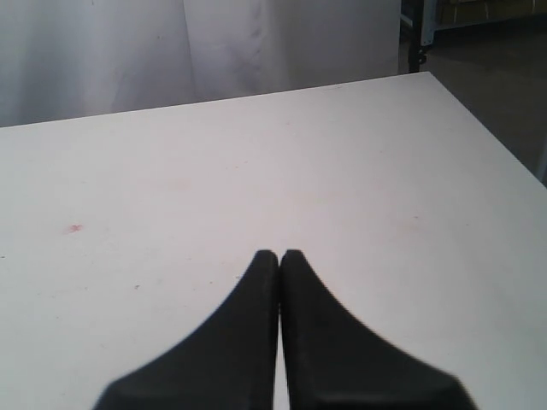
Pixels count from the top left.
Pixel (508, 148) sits 1.710 m from the camera.
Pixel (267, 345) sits 0.070 m from the camera.
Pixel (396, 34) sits 0.831 m from the camera.
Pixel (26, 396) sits 0.291 m from the camera.
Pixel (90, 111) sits 0.830 m from the camera.
